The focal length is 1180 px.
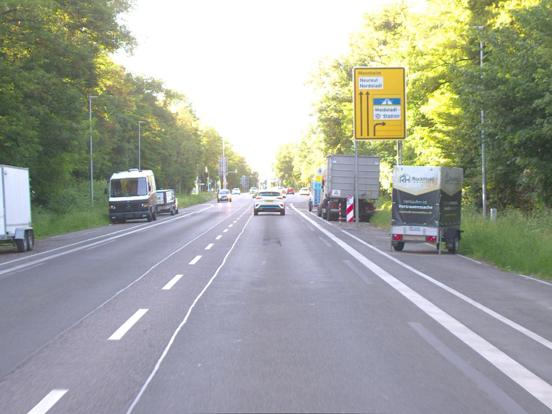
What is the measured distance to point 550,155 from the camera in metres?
44.1

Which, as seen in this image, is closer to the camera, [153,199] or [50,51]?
[153,199]

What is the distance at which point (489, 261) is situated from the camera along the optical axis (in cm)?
2706

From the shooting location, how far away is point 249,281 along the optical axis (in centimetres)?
1976

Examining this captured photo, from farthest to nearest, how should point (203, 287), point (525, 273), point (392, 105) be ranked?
1. point (392, 105)
2. point (525, 273)
3. point (203, 287)

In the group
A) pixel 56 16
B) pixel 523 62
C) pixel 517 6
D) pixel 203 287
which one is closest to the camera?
pixel 203 287

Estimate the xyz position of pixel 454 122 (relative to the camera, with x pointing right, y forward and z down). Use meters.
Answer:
(9.64, 63.74, -4.52)

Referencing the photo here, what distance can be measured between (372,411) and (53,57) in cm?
5413

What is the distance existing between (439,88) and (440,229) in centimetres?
3079

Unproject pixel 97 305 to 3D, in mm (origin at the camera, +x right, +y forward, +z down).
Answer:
(-2383, 15825, 1311)

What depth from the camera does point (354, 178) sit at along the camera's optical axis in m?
56.1

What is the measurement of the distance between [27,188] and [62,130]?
32212 millimetres

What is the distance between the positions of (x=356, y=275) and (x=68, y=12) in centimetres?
4822

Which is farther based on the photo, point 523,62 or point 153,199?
point 153,199

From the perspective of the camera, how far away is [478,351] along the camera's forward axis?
11.4 meters

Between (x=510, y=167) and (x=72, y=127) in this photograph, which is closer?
(x=510, y=167)

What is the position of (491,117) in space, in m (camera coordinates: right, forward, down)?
(9.40, 51.52, -3.87)

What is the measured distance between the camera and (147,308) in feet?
49.9

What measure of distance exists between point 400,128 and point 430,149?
78.3 ft

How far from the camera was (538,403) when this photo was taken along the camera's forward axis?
867cm

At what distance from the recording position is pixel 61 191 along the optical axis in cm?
7403

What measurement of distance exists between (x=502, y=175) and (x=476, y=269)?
27477mm

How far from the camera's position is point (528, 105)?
142 ft
